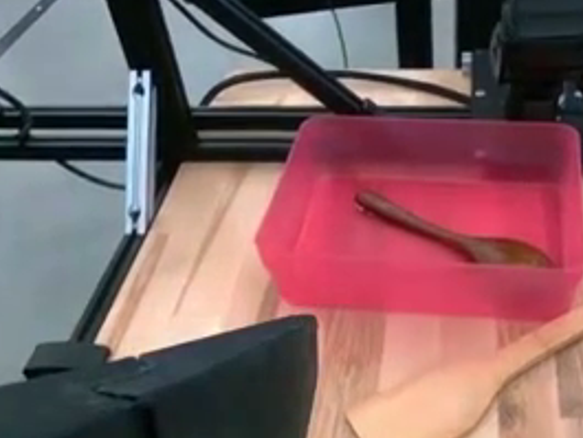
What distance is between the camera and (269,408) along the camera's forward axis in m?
0.089

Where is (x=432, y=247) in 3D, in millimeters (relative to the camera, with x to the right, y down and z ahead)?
(125, 25, 618)

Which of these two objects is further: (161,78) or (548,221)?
(161,78)

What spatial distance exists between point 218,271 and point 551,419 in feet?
1.012

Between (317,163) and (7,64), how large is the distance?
8.046 ft

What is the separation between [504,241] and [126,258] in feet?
1.106

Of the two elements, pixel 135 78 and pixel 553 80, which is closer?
pixel 553 80

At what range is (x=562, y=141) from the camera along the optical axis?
0.621 meters

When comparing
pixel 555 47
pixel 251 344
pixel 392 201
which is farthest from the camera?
pixel 392 201

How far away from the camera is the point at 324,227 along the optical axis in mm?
661

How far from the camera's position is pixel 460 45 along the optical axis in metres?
1.011

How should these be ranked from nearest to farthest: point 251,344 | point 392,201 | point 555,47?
1. point 251,344
2. point 555,47
3. point 392,201

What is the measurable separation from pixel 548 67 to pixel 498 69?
0.050 meters

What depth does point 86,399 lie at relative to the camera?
63mm

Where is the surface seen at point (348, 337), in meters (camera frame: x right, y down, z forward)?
(0.047, 0.093, 0.562)

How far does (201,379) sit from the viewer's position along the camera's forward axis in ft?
0.235

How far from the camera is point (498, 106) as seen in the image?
0.720m

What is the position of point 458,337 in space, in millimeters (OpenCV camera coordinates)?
(131, 93, 542)

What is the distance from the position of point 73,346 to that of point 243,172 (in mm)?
241

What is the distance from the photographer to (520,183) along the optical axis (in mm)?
661

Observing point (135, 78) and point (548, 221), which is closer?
point (548, 221)

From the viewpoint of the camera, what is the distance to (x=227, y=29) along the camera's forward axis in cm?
66.2

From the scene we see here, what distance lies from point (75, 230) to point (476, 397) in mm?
1741
